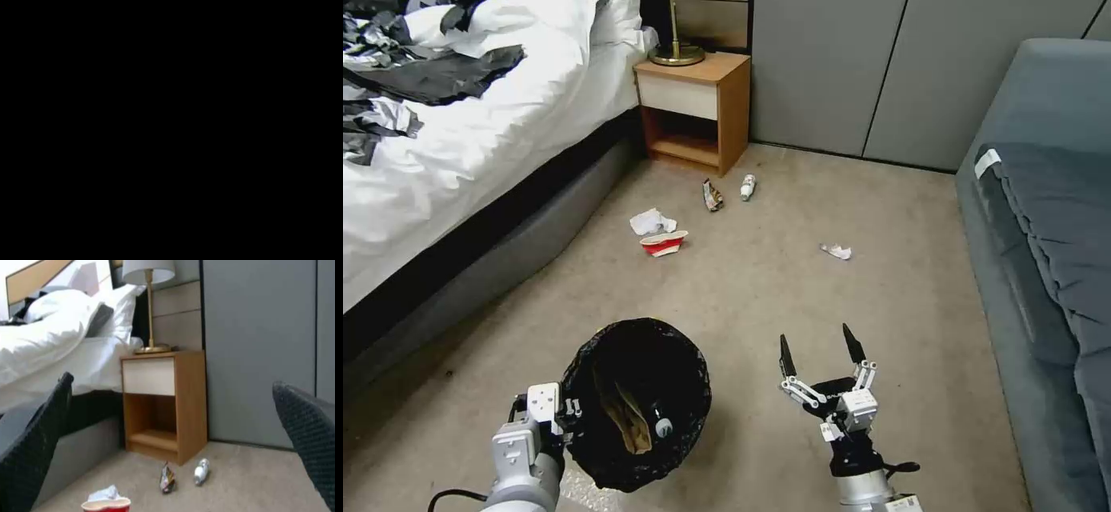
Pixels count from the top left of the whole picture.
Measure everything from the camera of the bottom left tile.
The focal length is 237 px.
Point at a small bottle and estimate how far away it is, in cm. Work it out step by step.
Position in the image: (201, 471)
Edges: (195, 483), (207, 460)
Size in pixels = √((207 − 195)² + (483 − 460)²) = 26 px
Physical size ≈ 10.8 cm
Depth = focal length × physical size ÷ size in pixels = 237 × 10.8 ÷ 26 = 98.4 cm
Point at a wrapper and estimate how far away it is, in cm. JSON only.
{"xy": [167, 478], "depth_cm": 99.9}
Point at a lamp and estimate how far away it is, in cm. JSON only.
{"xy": [148, 276], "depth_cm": 135.3}
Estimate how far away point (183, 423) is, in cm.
120.8
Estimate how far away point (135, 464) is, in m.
1.218
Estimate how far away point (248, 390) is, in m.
1.311
